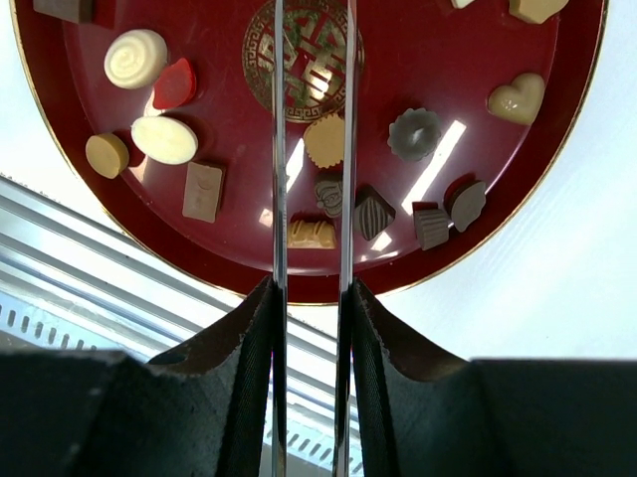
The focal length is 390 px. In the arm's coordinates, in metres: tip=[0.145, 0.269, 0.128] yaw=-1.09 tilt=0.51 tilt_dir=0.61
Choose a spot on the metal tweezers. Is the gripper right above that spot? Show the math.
Metal tweezers: pixel (280, 270)
Going straight down, the gripper lands at: (327, 210)
Gap right in the picture ≈ -0.011 m
Gap up in the picture ≈ 0.009 m (measured in the arm's xy plane; from this camera angle, the point appears below the landing spot)
Picture right, in the arm's axes = (cos(yaw), sin(yaw)) = (cos(-1.09), sin(-1.09)) = (0.462, -0.887)
Picture up, in the arm's axes = (-sin(yaw), cos(yaw)) = (0.887, 0.462)
Move = gap right · picture right + gap up · picture up = -0.011 · (0.462, -0.887) + 0.009 · (0.887, 0.462) = (0.003, 0.014) m
Target = tip + move = (0.145, 0.269) + (0.003, 0.014) = (0.148, 0.283) m
Length of the move = √(0.003² + 0.014²) = 0.014 m
Lined up (within 0.02 m)? 0.014 < 0.02, so yes
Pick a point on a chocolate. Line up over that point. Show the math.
Chocolate: pixel (204, 181)
Going straight down, the gripper lands at: (327, 210)
Gap right in the picture ≈ -0.076 m
Gap up in the picture ≈ 0.017 m
Picture right, in the arm's axes = (cos(yaw), sin(yaw)) = (cos(-1.09), sin(-1.09)) = (0.462, -0.887)
Picture up, in the arm's axes = (-sin(yaw), cos(yaw)) = (0.887, 0.462)
Move = gap right · picture right + gap up · picture up = -0.076 · (0.462, -0.887) + 0.017 · (0.887, 0.462) = (-0.020, 0.075) m
Target = tip + move = (0.145, 0.269) + (-0.020, 0.075) = (0.125, 0.344) m
Length of the move = √((-0.020)² + 0.075²) = 0.078 m
Lined up before the move (within 0.02 m)? 0.078 ≥ 0.02, so no
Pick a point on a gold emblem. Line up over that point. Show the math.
Gold emblem: pixel (315, 24)
Going straight down, the gripper lands at: (327, 210)
Gap right in the picture ≈ -0.010 m
Gap up in the picture ≈ 0.104 m
Picture right, in the arm's axes = (cos(yaw), sin(yaw)) = (cos(-1.09), sin(-1.09)) = (0.462, -0.887)
Picture up, in the arm's axes = (-sin(yaw), cos(yaw)) = (0.887, 0.462)
Move = gap right · picture right + gap up · picture up = -0.010 · (0.462, -0.887) + 0.104 · (0.887, 0.462) = (0.088, 0.057) m
Target = tip + move = (0.145, 0.269) + (0.088, 0.057) = (0.233, 0.326) m
Length of the move = √(0.088² + 0.057²) = 0.105 m
Lined up before the move (within 0.02 m)? 0.105 ≥ 0.02, so no
